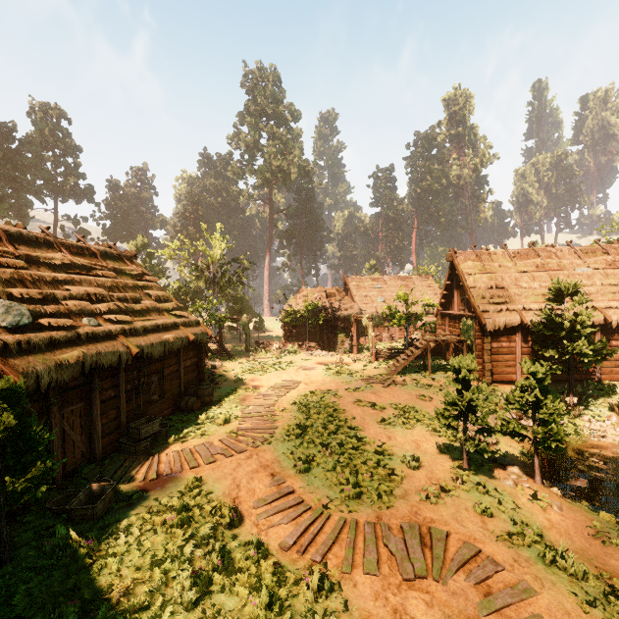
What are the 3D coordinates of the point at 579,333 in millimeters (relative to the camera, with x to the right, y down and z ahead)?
(12245, 1064, 14259)

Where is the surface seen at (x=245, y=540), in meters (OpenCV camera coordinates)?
(-1.42, 5.15, 7.02)

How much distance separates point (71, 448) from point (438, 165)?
8628 centimetres

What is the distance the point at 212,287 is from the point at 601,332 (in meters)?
34.6

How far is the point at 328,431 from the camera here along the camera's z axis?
12142 mm

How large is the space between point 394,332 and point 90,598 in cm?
3542

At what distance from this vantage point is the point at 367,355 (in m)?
27.5

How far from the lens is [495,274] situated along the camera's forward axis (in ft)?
63.9

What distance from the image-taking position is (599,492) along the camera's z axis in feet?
33.7

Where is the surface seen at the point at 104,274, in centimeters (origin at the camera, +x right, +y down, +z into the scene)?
(-874, -151, 1337)

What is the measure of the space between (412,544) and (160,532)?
548 cm

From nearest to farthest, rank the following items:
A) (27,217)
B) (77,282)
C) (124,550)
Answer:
(124,550) → (77,282) → (27,217)

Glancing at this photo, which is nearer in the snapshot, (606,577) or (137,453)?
(606,577)

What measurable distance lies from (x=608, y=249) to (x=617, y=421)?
38.5ft

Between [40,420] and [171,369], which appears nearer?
[40,420]

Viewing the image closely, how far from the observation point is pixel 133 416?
11.7m

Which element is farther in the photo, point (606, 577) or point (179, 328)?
point (179, 328)

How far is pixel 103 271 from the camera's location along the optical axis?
1348cm

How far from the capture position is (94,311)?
36.3 ft

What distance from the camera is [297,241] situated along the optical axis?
72.7 m

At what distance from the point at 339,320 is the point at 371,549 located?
88.9ft

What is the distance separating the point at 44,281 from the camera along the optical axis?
10.3 metres

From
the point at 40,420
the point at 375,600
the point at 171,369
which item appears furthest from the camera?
the point at 171,369
